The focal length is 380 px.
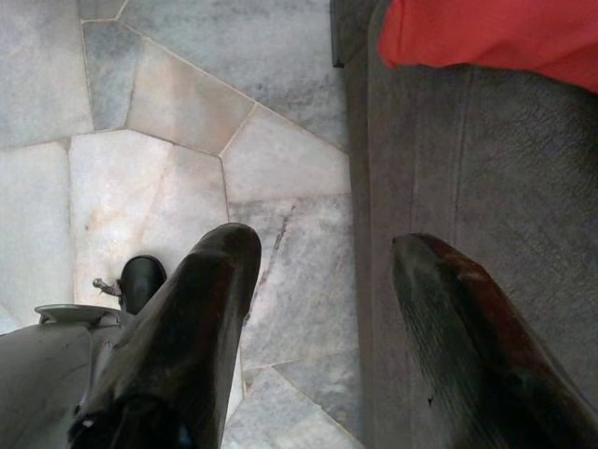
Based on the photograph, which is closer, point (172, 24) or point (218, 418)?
point (218, 418)

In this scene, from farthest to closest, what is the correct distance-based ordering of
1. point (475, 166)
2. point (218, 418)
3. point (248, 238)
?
point (475, 166)
point (248, 238)
point (218, 418)

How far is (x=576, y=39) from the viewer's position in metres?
0.189

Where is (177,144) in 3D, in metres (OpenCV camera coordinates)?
(-0.205, -0.128, 0.636)

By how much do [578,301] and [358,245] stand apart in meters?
0.430

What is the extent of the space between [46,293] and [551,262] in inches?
26.69

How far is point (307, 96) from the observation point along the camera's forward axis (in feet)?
2.232

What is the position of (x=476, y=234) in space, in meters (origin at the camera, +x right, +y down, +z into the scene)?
(0.135, 0.011, 0.288)

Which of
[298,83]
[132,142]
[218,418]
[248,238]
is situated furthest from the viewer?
[298,83]

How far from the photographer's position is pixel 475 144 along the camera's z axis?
280 millimetres

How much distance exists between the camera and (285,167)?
2.223ft

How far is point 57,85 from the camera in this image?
0.608 metres

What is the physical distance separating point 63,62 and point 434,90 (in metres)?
0.601

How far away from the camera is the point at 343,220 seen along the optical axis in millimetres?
708

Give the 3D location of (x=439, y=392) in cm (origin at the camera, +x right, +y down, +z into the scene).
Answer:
(2.7, 3.3, 7.2)

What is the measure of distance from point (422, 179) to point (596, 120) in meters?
0.122

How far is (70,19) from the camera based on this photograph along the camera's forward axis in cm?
61.6

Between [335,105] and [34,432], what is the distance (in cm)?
63.0

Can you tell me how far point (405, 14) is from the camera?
0.227 m

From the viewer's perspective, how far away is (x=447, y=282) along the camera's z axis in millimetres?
73

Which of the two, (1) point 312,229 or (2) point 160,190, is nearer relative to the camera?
(2) point 160,190

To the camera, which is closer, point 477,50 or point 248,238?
point 248,238

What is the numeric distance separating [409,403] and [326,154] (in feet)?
1.481
